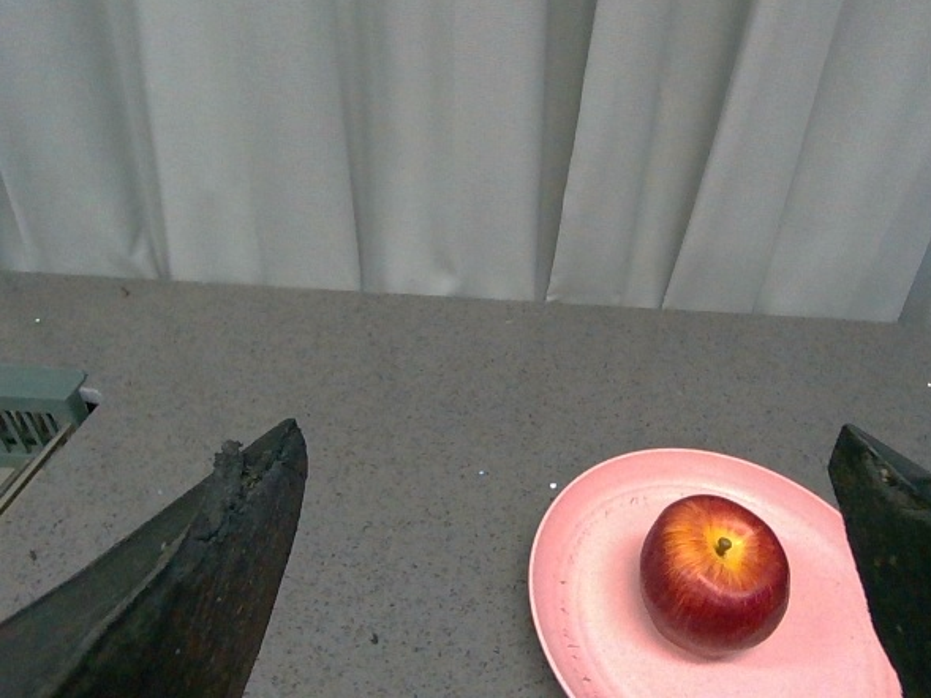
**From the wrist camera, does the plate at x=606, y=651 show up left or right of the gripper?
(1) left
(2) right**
(2)

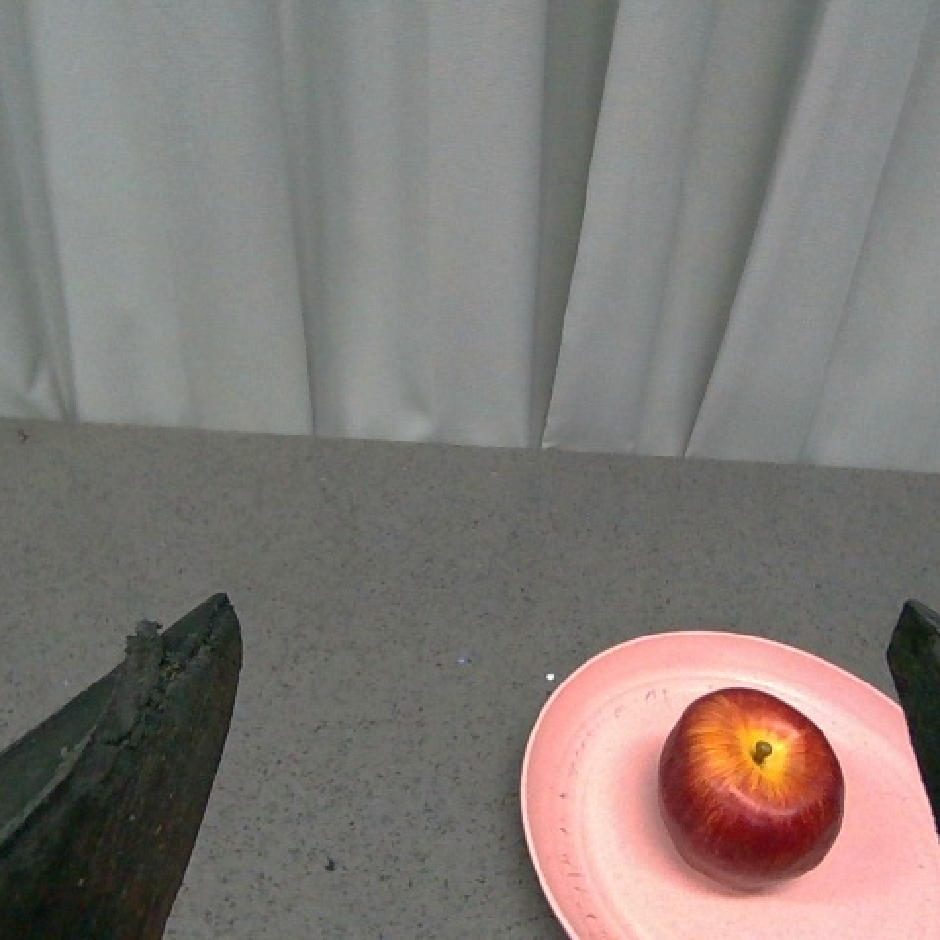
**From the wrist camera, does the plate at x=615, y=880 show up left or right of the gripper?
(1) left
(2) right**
(2)

